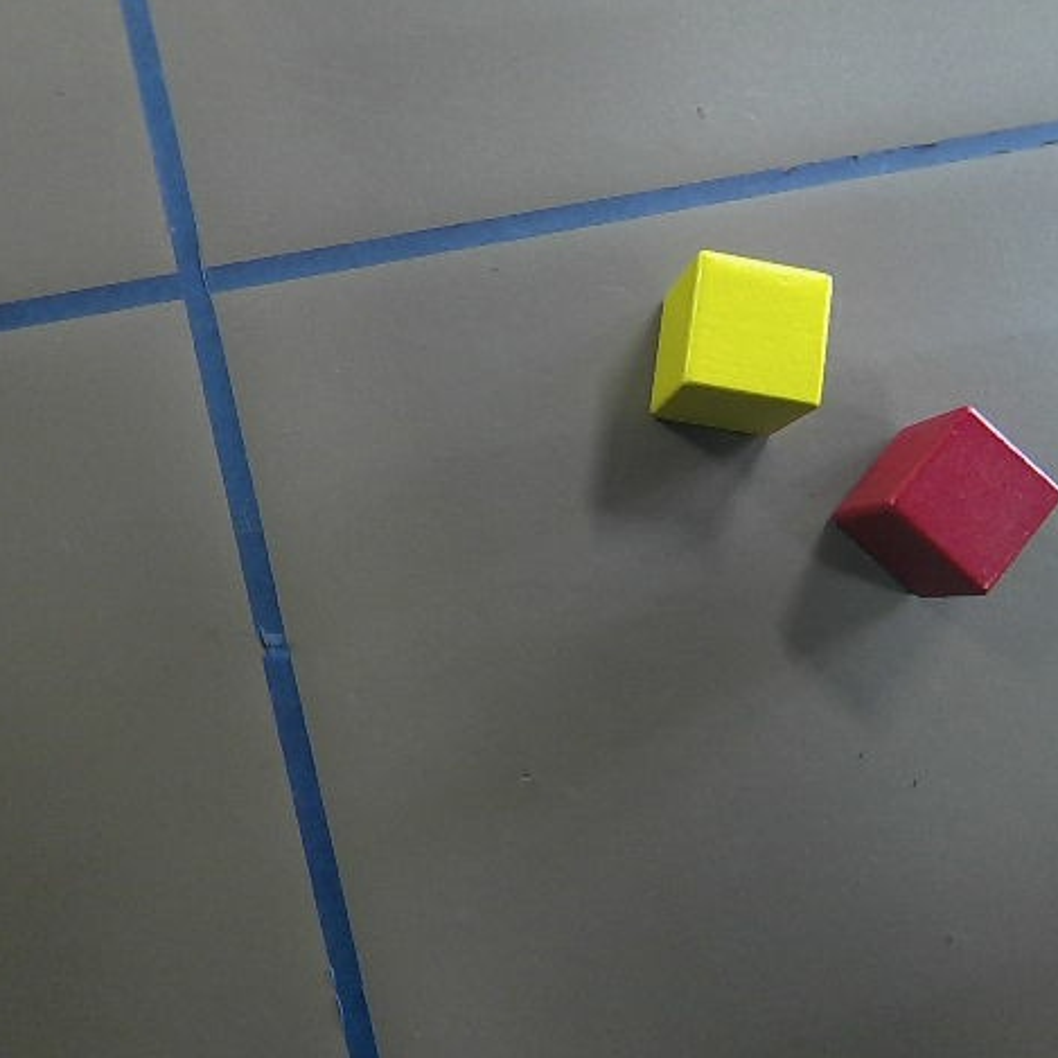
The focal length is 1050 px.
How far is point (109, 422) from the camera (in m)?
0.374
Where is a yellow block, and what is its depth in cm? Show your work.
Pixel: (745, 323)
Edges: (729, 430), (757, 260)
Size in pixels = √((757 - 729)² + (430 - 260)²) = 172 px
Physical size ≈ 6.2 cm
Depth = focal length · physical size / size in pixels = 1050 · 6.2 / 172 = 37.8 cm
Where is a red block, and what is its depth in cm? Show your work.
Pixel: (950, 499)
Edges: (889, 572), (1007, 442)
Size in pixels = √((1007 - 889)² + (572 - 442)²) = 176 px
Physical size ≈ 6.4 cm
Depth = focal length · physical size / size in pixels = 1050 · 6.4 / 176 = 38.2 cm
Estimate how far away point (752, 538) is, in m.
0.405
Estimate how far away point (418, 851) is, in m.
0.375
